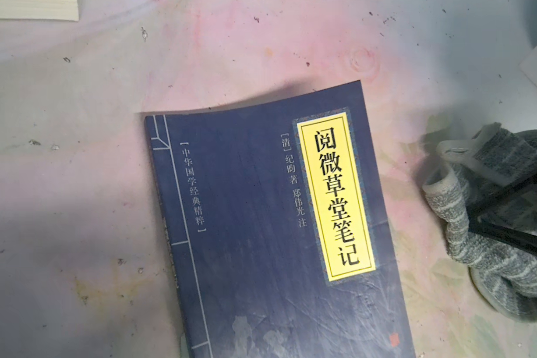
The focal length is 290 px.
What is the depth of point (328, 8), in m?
0.236
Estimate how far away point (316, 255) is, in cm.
17.3
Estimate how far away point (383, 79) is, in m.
0.245
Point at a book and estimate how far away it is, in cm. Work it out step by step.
Position in the image: (282, 271)
Edge pixels: (178, 293), (394, 251)
Size in pixels = √((394 - 178)² + (293 - 251)²) = 220 px
Real size ≈ 13.0 cm
Distance = focal length · real size / size in pixels = 290 · 13.0 / 220 = 17.1 cm
